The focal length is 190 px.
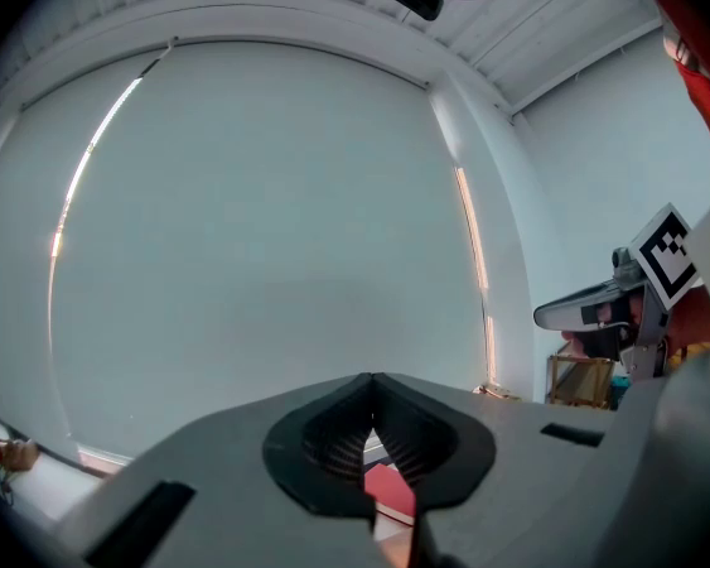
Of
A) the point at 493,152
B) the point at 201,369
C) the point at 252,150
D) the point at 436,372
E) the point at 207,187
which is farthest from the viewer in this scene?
the point at 493,152

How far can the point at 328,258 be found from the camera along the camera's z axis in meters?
0.566

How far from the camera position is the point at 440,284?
0.720 meters

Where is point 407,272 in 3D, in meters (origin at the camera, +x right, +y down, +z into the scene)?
(0.190, -0.043, 0.666)

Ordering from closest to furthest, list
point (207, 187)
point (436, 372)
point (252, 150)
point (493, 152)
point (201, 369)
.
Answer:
point (201, 369) → point (207, 187) → point (252, 150) → point (436, 372) → point (493, 152)

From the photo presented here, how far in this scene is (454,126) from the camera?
2.931 feet

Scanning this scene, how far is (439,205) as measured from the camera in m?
0.795

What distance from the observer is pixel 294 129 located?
1.907 ft

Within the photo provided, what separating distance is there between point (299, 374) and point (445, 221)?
0.835m

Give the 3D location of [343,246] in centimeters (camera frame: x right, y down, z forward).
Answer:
(-3.6, -11.7, 58.9)

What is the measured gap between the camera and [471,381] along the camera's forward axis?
72.3cm

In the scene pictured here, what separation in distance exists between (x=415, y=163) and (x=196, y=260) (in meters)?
0.937

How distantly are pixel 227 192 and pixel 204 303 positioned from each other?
0.324 metres

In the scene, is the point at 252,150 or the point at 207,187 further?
the point at 252,150

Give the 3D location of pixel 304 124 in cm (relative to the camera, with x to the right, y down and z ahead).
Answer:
(-20.3, -61.3, 59.8)

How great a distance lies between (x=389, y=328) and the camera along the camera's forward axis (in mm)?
607

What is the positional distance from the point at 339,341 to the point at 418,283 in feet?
1.150

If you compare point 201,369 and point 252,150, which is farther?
point 252,150

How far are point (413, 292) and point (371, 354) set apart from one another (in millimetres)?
262

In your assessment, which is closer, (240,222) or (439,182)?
(240,222)

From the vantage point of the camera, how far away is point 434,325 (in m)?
0.680

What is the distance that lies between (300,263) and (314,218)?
0.484 ft

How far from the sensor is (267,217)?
516 millimetres
